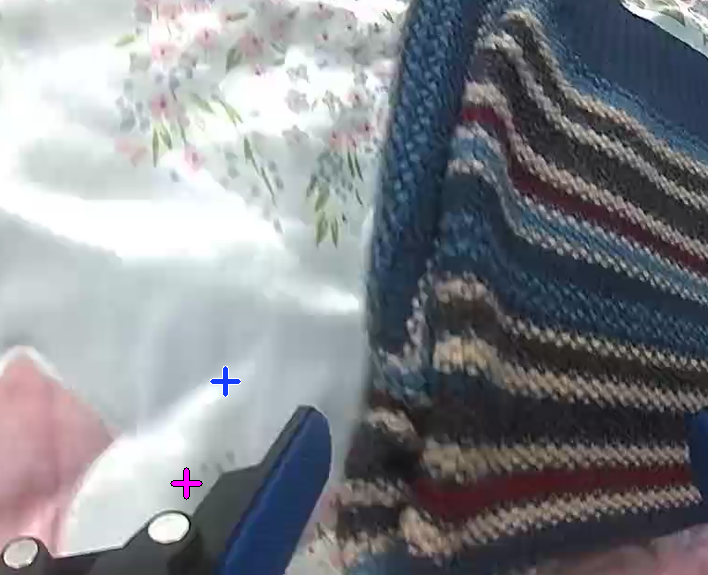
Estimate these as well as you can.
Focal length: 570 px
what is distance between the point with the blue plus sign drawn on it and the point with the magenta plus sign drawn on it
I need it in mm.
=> 30 mm
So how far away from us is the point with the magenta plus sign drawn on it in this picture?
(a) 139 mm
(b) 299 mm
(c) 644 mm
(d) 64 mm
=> (a)
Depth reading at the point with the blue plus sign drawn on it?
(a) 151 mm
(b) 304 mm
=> (a)
